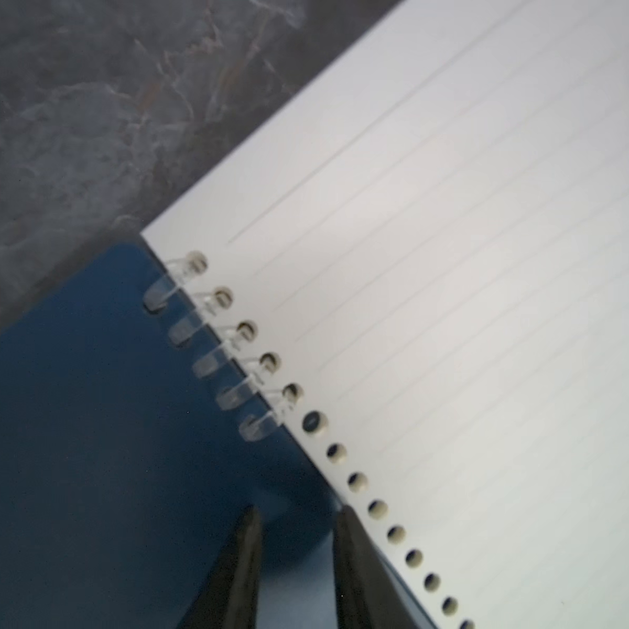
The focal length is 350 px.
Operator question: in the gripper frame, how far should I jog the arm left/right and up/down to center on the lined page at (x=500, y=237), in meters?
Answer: 0.053 meters right, 0.064 meters up
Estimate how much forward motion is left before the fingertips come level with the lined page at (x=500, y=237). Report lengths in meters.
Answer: 0.030 meters
